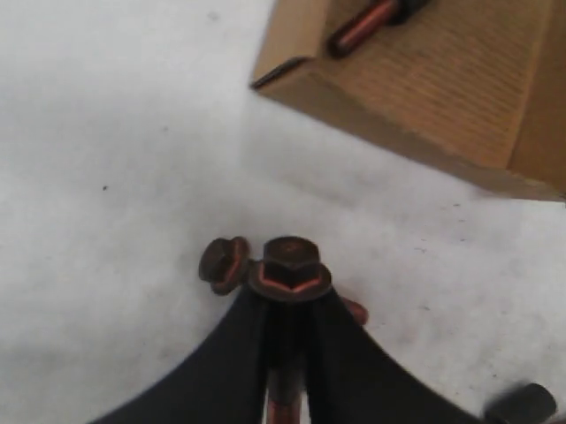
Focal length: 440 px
Query: the depth at the spot at pixel (272,42)?
A) 134.9 cm
B) 30.8 cm
C) 14.7 cm
D) 64.5 cm
Result: C) 14.7 cm
Query: Depth ordering question: the rusty bolt near (291,269) in front of the spot at pixel (36,314) relative to the camera?
A) Yes
B) No
Result: A) Yes
Query: Say the depth of the spot at pixel (108,178).
A) 7.4 cm
B) 13.5 cm
Result: B) 13.5 cm
Query: Work out how far the spot at pixel (300,309) is from the camera's viewpoint.
A) 18.0 cm
B) 32.6 cm
C) 9.9 cm
Result: C) 9.9 cm
Query: Roughly how far is the rusty bolt near (291,269) from the spot at pixel (36,314) in the actual scene?
A) 4.5 cm
B) 8.1 cm
Result: B) 8.1 cm
Query: Which is closer to the camera if you compare the spot at pixel (545,228) and the spot at pixel (77,54)?
A) the spot at pixel (545,228)
B) the spot at pixel (77,54)
Result: B) the spot at pixel (77,54)
